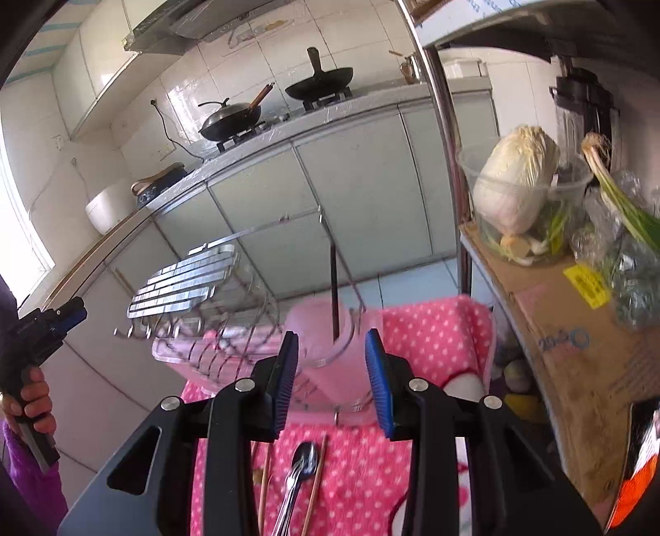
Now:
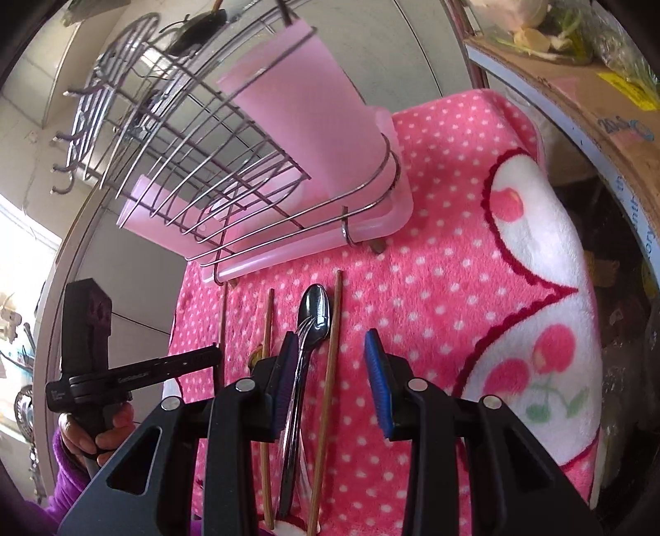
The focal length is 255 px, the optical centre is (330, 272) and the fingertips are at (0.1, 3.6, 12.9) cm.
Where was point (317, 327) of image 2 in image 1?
[307, 471]
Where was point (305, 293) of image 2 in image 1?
[299, 445]
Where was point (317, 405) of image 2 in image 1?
[301, 512]
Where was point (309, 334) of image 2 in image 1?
[300, 475]
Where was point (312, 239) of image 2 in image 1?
[312, 416]
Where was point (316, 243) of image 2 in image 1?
[314, 419]
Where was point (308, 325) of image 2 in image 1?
[300, 467]
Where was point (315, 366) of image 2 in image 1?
[303, 490]
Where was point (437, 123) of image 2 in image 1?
[415, 332]
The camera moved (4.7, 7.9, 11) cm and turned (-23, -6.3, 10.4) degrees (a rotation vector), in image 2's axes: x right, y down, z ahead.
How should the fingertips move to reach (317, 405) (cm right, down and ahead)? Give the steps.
In image 1: (301, 512)
Lens distortion: too large to triangulate
Depth ≈ 18.3 cm
Right of the camera ≈ -1.1 cm
Down from the camera ≈ 10.7 cm
From the fingertips = (right, down, depth) - fingertips = (-1.1, 10.7, 18.3) - (0.1, 3.6, 12.9) = (-1.2, 7.1, 5.4) cm
Between the fingers? no
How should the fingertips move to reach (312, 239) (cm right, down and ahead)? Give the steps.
In image 1: (312, 416)
Lens distortion: too large to triangulate
Depth ≈ 20.7 cm
Right of the camera = (x - centre x) × depth / focal length = (312 - 330) × 20.7 / 255 = -1.5 cm
Down from the camera = (y - centre y) × depth / focal length = (239 - 272) × 20.7 / 255 = -2.7 cm
From the fingertips = (right, down, depth) - fingertips = (-1.5, -2.7, 20.7) - (0.1, 3.6, 12.9) = (-1.6, -6.3, 7.8) cm
Between the fingers? no
